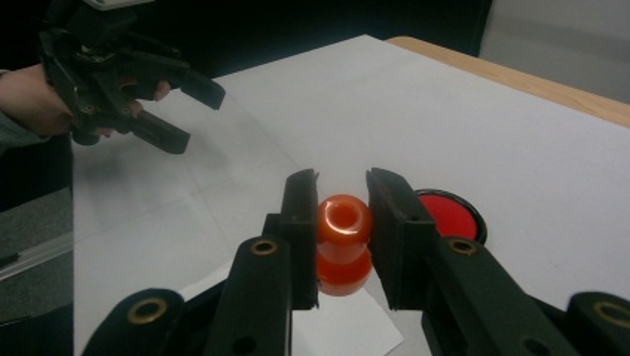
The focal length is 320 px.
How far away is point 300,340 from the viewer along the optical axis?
190 mm

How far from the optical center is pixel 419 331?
0.622 feet

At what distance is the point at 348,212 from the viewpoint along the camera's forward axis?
0.095 meters

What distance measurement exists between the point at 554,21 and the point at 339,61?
1.343m

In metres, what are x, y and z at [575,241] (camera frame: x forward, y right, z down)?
(0.227, 0.185, 0.045)

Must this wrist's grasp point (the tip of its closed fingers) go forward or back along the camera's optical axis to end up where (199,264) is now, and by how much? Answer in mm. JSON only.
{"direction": "forward", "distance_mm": 126}

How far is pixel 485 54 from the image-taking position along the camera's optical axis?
5.245ft

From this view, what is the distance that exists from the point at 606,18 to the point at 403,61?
127.9 cm

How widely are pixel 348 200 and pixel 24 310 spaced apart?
1.303 metres

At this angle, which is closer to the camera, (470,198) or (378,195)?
(378,195)

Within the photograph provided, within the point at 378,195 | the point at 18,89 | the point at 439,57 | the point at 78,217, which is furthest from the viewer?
the point at 439,57

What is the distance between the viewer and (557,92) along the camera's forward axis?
1.377ft

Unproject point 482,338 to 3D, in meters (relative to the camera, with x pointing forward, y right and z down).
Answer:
(0.048, 0.025, 0.024)

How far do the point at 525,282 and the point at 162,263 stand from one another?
9.95 inches

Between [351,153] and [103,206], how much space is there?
0.239 m

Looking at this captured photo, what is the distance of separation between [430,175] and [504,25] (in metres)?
1.575

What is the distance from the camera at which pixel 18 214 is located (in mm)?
1279

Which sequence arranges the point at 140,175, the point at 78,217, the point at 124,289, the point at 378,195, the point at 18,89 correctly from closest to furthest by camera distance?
the point at 378,195, the point at 124,289, the point at 18,89, the point at 78,217, the point at 140,175

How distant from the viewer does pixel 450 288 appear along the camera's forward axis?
6.0 cm

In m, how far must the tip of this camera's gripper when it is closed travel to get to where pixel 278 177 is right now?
0.201

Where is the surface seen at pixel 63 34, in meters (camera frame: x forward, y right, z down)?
(0.237, -0.186, -0.106)

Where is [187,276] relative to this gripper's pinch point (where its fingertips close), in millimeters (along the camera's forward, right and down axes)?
(119, -100, 65)

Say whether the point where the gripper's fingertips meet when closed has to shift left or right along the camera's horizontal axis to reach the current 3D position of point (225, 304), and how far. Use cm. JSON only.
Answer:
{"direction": "left", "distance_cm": 2.4}

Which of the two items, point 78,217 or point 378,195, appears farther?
point 78,217

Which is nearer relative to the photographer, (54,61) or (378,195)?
(378,195)

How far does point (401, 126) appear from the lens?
35.6 centimetres

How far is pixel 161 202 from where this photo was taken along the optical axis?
29.3cm
